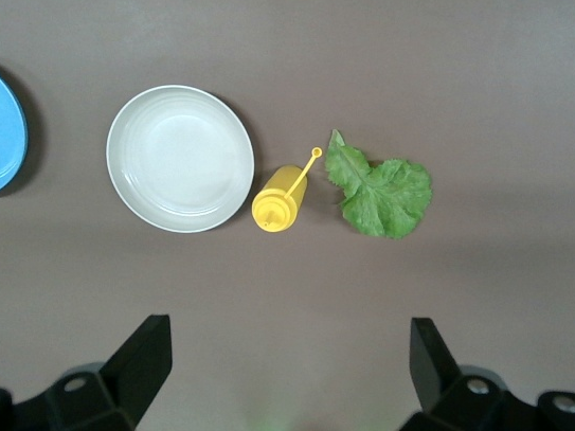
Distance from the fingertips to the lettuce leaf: 0.396 m.
